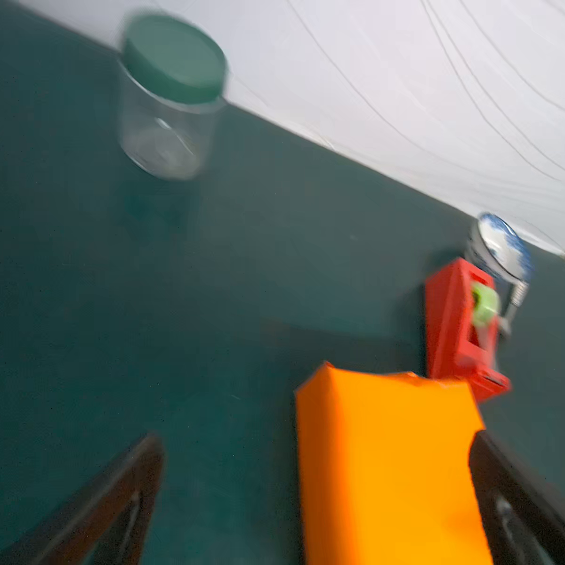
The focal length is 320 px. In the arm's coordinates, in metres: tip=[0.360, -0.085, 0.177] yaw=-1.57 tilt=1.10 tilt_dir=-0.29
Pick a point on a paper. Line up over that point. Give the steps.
Paper: pixel (387, 464)
Going straight down, the gripper lands at: (188, 472)
Error right in the image ≈ 0.108 m
Error up in the image ≈ 0.002 m
Image right, in the arm's axes = (cos(yaw), sin(yaw)) = (cos(-1.57), sin(-1.57)) = (0.001, -1.000)
Image up, in the arm's axes = (-sin(yaw), cos(yaw)) = (1.000, 0.001)
Move = error right × image right + error up × image up = 0.108 × (0.001, -1.000) + 0.002 × (1.000, 0.001) = (0.002, -0.108) m
Goal = tip + move = (0.360, -0.085) + (0.002, -0.108) = (0.362, -0.193) m
Length of the move = √(0.002² + (-0.108)²) = 0.108 m
Already lined up (within 0.02 m)? 0.108 ≥ 0.02, so no
